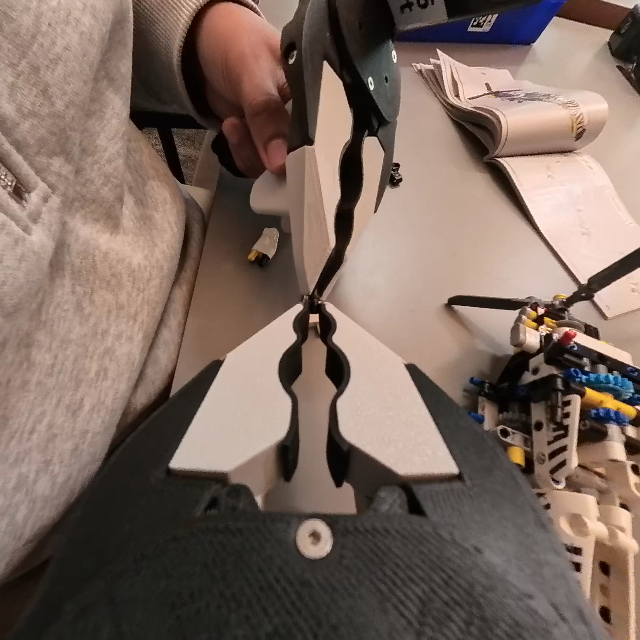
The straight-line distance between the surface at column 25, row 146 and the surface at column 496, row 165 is 37.8 cm.
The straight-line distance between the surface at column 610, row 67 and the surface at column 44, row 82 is 77.7 cm.
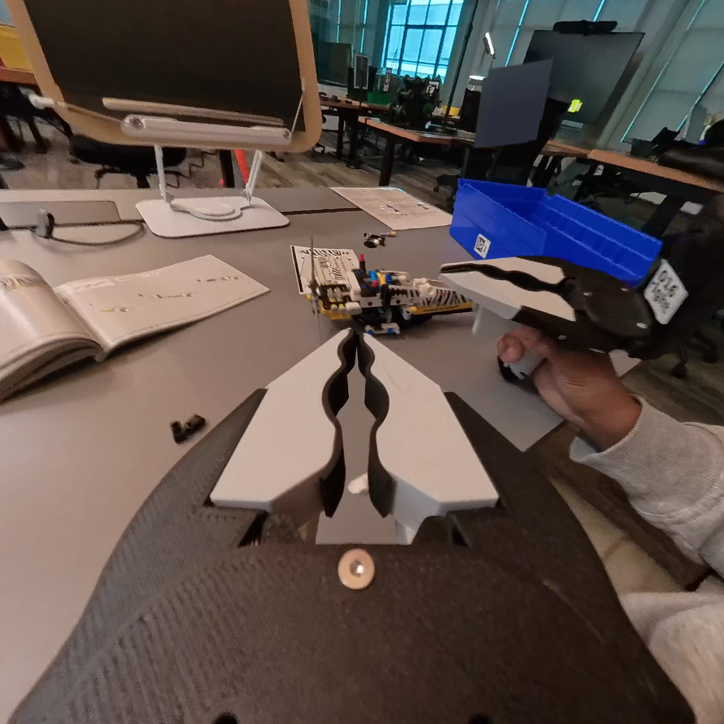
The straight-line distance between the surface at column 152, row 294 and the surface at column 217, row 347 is 11.8 cm.
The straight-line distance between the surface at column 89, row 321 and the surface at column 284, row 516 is 33.8 cm.
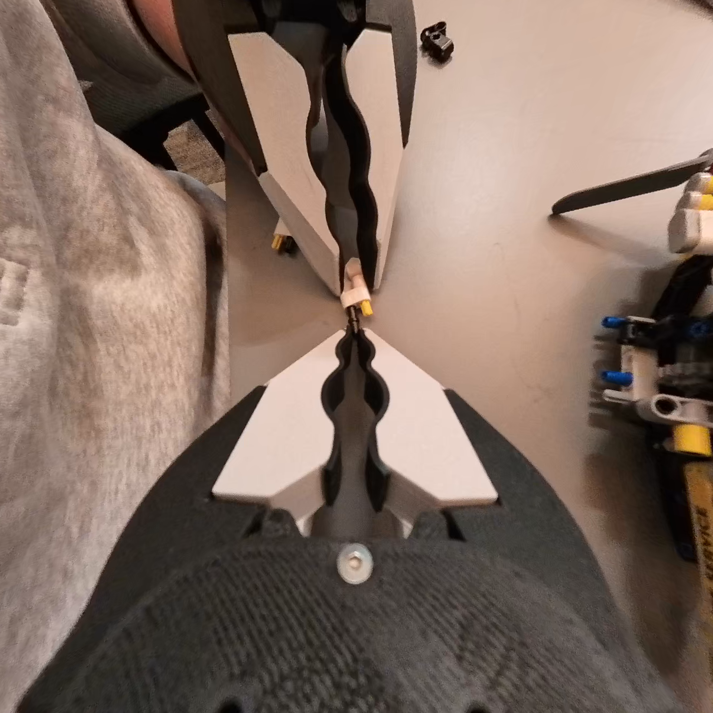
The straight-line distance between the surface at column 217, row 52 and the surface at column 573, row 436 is 19.8 cm.
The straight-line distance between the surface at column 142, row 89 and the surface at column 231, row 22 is 26.6 cm.
